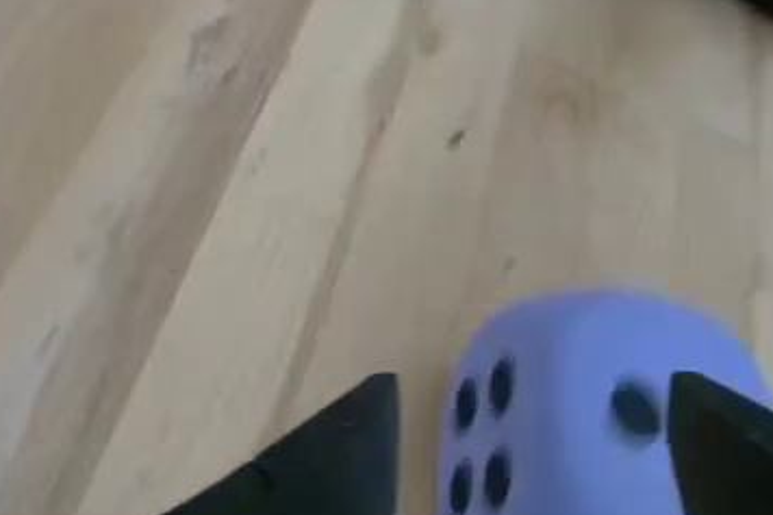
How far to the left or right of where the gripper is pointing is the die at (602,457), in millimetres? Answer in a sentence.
To be in line with the die at (602,457), the fingertips should slide 22 millimetres right.

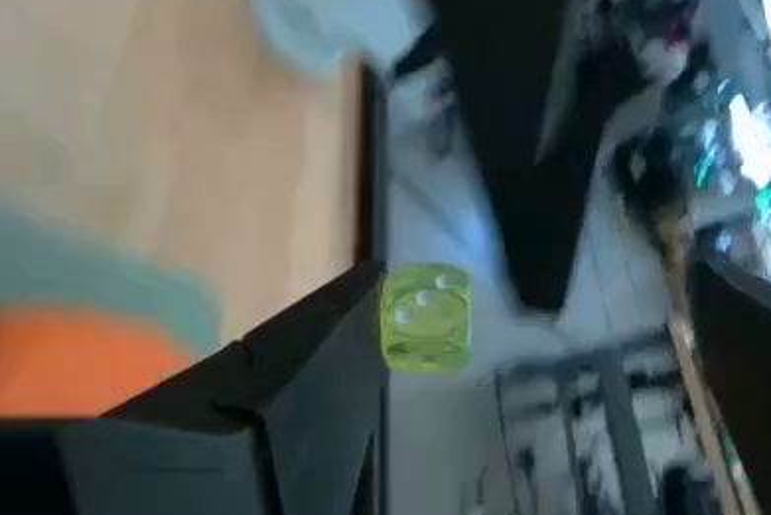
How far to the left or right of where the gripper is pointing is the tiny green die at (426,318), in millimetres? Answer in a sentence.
To be in line with the tiny green die at (426,318), the fingertips should slide 18 millimetres left.

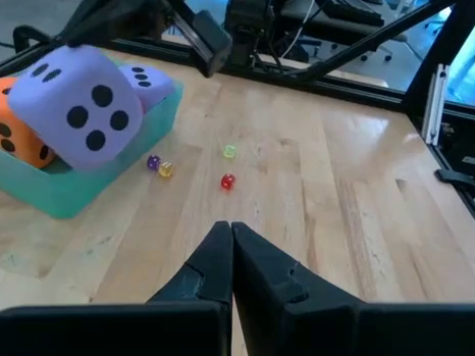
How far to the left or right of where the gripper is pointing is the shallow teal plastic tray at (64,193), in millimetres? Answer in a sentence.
To be in line with the shallow teal plastic tray at (64,193), the fingertips should slide 138 millimetres left.

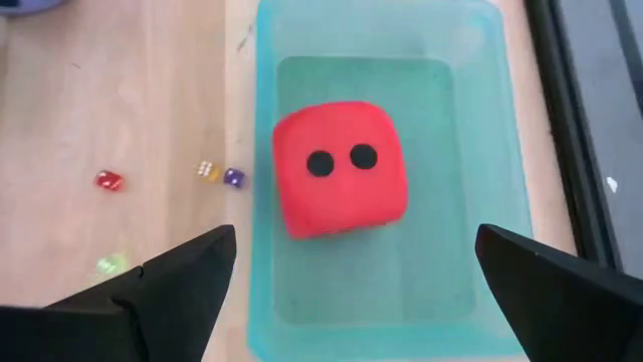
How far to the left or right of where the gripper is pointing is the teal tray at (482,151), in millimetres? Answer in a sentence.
To be in line with the teal tray at (482,151), the fingertips should slide 136 millimetres right.

